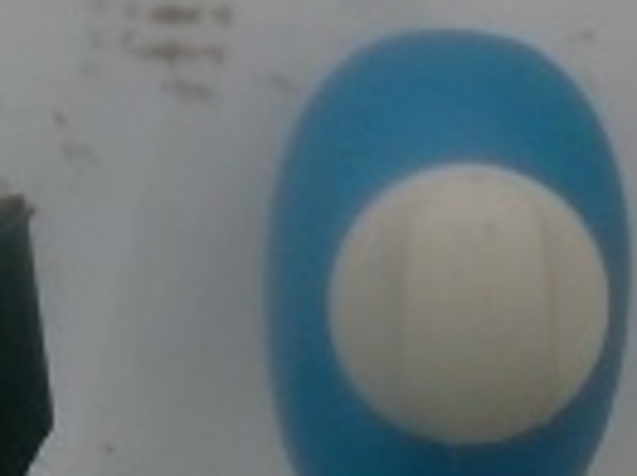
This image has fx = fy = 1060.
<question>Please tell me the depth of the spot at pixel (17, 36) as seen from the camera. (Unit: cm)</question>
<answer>I'd estimate 30.8 cm.</answer>
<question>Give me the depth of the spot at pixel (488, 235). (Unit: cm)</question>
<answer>The depth is 11.2 cm.</answer>
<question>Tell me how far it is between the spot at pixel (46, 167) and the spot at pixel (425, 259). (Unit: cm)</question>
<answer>Roughly 21.9 cm in a straight line.</answer>
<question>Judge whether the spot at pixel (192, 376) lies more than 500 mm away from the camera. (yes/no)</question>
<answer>No</answer>
